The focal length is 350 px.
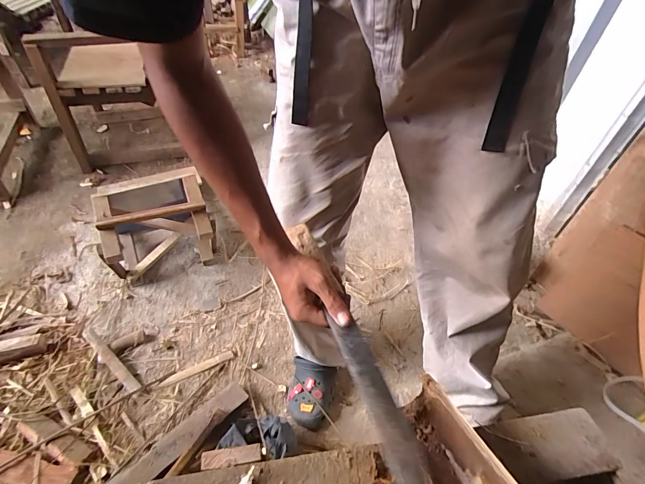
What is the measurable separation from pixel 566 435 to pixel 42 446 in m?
0.957

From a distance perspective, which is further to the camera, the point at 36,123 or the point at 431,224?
the point at 36,123

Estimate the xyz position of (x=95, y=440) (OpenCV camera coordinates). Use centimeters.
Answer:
(-51.7, 45.1, 73.0)

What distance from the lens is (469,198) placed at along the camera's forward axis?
0.513 meters

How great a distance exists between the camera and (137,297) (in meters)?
1.040

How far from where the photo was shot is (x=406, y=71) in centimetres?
42.8

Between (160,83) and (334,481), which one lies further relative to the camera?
(160,83)

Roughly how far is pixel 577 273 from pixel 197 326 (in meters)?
1.079

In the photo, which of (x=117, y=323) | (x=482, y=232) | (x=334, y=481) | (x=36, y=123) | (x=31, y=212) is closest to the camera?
(x=334, y=481)

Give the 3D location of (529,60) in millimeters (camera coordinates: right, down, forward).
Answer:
(228, -201, 416)

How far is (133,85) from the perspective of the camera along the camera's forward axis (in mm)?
1348

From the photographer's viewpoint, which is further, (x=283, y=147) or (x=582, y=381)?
(x=582, y=381)

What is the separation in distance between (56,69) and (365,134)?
1.382 meters

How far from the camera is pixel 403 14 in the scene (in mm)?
380

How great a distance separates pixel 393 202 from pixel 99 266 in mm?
1132

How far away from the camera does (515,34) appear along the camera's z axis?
0.406 m

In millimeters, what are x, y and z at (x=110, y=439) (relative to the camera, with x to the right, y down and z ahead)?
(-486, 452, 739)

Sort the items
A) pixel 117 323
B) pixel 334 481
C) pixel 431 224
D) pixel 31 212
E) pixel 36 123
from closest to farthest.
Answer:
pixel 334 481
pixel 431 224
pixel 117 323
pixel 31 212
pixel 36 123

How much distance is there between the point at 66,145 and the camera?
1622 millimetres

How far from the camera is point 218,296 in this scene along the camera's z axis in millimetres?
1062

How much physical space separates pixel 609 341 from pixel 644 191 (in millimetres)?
375

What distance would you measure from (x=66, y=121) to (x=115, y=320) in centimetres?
90.3

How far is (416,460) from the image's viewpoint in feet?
0.990
